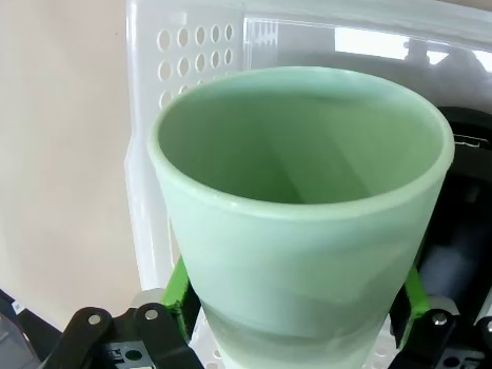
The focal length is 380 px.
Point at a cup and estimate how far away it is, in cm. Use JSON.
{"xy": [300, 175], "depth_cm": 13.9}
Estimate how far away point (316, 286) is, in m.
0.079
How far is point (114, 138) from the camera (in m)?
0.246
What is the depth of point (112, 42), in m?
0.220
